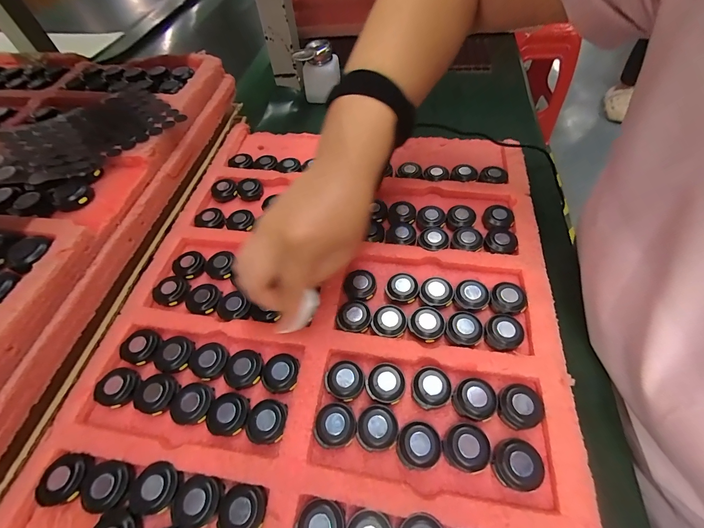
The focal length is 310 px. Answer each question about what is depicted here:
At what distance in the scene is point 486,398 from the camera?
0.230m

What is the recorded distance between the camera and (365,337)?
0.863ft

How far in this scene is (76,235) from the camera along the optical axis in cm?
24.8

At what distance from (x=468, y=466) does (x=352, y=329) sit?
0.126m

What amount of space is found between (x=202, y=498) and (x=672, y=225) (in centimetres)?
33.5

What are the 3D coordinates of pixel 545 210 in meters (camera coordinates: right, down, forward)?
(0.242, -0.067, 0.392)

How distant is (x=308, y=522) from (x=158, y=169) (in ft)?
1.108

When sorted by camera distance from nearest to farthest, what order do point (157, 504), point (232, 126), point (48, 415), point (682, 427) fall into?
point (682, 427) → point (157, 504) → point (48, 415) → point (232, 126)

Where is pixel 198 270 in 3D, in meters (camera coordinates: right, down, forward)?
(-0.155, 0.007, 0.317)

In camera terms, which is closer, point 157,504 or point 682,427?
point 682,427

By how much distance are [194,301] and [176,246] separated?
0.076 meters

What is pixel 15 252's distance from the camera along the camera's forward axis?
240 millimetres

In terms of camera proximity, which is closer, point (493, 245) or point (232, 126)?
point (493, 245)

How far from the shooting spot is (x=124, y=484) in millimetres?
215

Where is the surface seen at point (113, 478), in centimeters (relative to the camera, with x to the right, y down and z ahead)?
(-16.3, 14.7, 21.4)

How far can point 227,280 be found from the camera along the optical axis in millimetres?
312

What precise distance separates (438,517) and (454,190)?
297 millimetres

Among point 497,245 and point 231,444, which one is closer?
point 231,444

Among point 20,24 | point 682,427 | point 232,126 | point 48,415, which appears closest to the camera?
point 682,427

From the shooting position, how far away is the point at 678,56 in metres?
0.175

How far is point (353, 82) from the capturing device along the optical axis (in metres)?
0.248

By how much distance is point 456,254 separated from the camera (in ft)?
0.992

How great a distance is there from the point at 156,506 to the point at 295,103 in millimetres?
516
